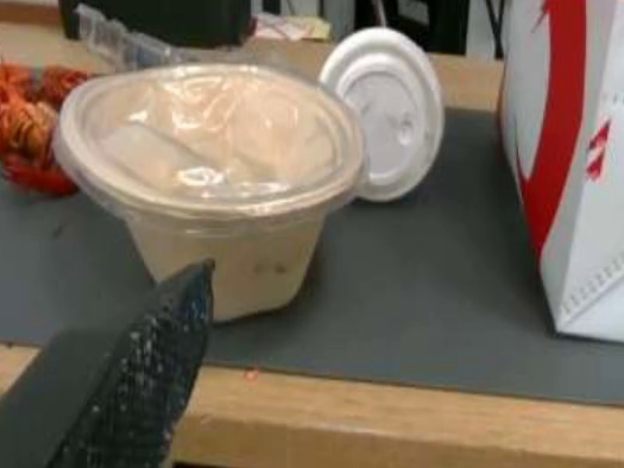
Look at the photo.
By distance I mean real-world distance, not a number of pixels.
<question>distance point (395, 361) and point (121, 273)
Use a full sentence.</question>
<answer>A straight line from point (395, 361) to point (121, 273) would be 167 millimetres long.</answer>
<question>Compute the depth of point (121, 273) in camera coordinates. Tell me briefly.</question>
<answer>Point (121, 273) sits 347 millimetres from the camera.</answer>
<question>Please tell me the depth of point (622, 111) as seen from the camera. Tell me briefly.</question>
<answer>In camera coordinates, point (622, 111) has a depth of 241 millimetres.</answer>
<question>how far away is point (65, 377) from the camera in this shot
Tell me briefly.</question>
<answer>The distance between the lens and point (65, 377) is 93 millimetres.</answer>
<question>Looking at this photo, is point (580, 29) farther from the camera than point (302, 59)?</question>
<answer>no</answer>
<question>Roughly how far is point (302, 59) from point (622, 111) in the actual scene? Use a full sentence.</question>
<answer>Taking depth into account, point (302, 59) and point (622, 111) are 574 millimetres apart.</answer>
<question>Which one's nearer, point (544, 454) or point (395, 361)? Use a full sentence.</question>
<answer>For point (544, 454) versus point (395, 361), closer to the camera is point (544, 454).</answer>
